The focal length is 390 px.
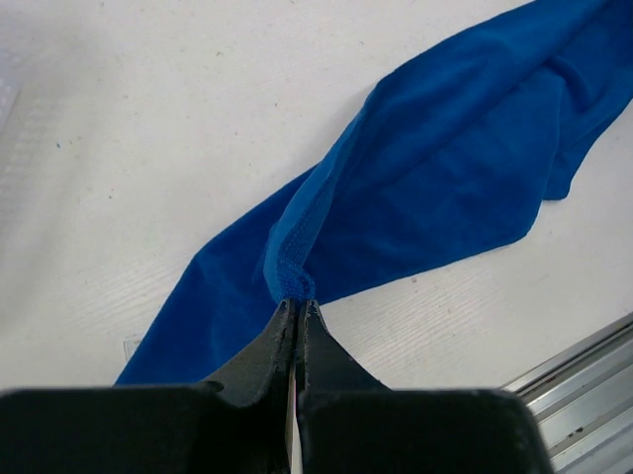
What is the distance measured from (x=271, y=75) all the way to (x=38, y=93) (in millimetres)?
199

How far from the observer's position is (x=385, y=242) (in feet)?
1.087

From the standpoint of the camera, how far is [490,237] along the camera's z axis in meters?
0.333

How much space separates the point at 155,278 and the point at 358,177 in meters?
0.188

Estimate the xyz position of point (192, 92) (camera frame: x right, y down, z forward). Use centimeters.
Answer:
(-11.5, -13.0, 33.7)

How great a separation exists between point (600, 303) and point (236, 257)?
1.073ft

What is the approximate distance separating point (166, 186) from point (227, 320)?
0.409ft

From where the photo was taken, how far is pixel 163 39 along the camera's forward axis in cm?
34.1

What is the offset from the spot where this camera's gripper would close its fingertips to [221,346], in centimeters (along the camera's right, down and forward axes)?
(-7.2, 5.9, 15.5)

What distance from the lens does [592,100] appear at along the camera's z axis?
0.350 metres

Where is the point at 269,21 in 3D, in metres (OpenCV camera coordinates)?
(-0.049, -0.202, 0.352)

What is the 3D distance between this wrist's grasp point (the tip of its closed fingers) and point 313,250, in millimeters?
176

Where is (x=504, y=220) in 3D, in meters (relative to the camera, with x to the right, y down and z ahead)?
(0.157, -0.017, 0.332)

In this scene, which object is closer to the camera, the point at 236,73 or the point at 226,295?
the point at 226,295

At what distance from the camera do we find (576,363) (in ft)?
1.100

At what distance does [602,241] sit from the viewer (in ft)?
1.160

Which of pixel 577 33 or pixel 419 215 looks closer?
pixel 419 215

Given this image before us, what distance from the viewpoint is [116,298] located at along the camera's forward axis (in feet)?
1.016

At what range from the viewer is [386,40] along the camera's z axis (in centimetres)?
36.0

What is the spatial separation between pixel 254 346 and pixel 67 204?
0.298 meters

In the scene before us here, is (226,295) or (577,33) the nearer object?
(226,295)

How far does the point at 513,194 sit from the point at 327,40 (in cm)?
21.7

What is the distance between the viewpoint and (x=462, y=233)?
0.336 m

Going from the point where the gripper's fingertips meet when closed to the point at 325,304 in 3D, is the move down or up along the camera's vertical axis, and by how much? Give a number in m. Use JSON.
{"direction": "down", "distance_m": 0.030}

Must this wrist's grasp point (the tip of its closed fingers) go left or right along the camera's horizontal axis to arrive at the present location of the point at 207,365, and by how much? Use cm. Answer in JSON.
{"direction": "left", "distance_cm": 8.4}
